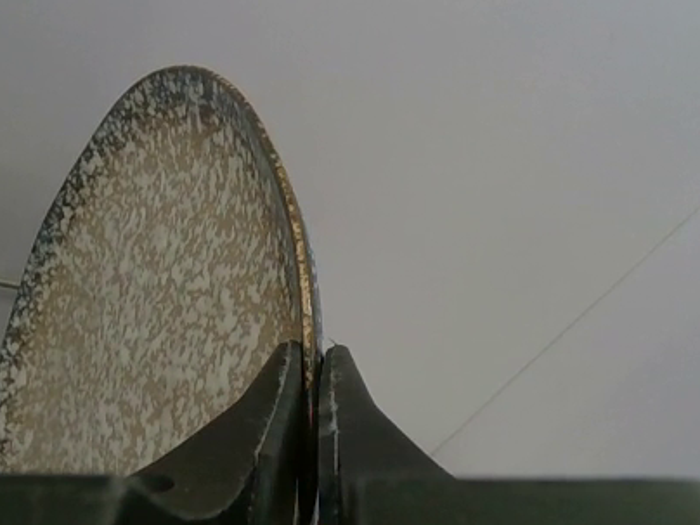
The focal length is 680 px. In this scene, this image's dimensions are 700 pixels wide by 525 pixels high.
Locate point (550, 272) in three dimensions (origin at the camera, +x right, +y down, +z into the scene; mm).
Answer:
(156, 8, 531)

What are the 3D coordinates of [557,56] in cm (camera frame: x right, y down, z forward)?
(11.7, -11.6, 38.7)

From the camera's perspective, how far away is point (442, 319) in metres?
0.52

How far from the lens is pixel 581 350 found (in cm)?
58.5

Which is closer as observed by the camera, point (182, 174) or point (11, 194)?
point (182, 174)

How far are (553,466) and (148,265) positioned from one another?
1.501ft

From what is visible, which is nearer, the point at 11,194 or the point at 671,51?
the point at 11,194

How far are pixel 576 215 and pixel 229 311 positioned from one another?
1.182 ft

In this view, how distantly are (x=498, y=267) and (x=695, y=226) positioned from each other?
175mm

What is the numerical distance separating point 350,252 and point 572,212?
0.17 m

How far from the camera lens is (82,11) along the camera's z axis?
0.28 m

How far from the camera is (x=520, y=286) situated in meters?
0.53

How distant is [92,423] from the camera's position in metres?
0.25

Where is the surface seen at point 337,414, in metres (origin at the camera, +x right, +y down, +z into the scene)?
(-0.002, 0.023, 0.100)

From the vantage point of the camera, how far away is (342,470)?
8.0cm

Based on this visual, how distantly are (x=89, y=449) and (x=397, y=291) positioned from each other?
0.877 feet

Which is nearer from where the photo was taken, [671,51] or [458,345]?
[671,51]

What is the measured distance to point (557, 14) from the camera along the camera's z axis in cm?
36.7

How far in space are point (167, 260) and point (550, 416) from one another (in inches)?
17.97

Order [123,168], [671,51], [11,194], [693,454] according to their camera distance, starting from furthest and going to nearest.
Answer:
1. [693,454]
2. [671,51]
3. [11,194]
4. [123,168]

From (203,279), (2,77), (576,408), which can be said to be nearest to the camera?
(203,279)

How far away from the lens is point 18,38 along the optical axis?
10.80 inches

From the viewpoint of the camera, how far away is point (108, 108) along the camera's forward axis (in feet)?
1.01
